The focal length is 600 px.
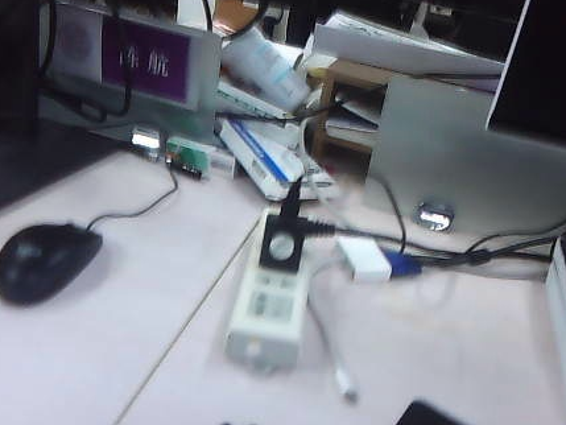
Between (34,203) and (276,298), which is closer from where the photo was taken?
(276,298)

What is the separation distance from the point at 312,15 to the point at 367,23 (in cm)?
10.3

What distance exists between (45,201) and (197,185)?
16.8 cm

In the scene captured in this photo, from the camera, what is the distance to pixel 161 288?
537 millimetres

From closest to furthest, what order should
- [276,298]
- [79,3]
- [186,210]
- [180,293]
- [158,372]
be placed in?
[158,372], [276,298], [180,293], [186,210], [79,3]

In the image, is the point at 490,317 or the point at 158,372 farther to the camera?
the point at 490,317

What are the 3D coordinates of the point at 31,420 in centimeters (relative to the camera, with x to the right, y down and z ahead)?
(-16.4, 13.5, 40.1)

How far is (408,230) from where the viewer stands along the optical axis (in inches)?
27.29

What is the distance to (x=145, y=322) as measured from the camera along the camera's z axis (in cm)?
49.6

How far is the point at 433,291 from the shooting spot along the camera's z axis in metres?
0.59

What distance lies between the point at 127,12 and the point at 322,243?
1.199 feet

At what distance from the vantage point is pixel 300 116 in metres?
0.77

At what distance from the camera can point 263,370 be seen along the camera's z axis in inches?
18.36

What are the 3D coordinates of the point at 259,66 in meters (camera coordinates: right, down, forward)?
(-0.032, -0.197, 0.803)

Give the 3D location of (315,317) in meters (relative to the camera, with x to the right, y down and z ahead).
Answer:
(0.029, 0.093, 0.531)

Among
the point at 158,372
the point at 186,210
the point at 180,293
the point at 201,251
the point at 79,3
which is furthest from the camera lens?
the point at 79,3

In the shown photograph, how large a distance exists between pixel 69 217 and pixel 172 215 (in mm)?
103

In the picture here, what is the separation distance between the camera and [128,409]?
0.42m

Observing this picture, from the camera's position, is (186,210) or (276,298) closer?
(276,298)

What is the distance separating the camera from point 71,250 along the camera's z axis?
521mm

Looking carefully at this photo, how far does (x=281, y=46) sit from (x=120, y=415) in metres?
0.61

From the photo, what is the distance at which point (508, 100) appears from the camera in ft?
1.53

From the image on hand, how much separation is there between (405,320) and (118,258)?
0.27 metres
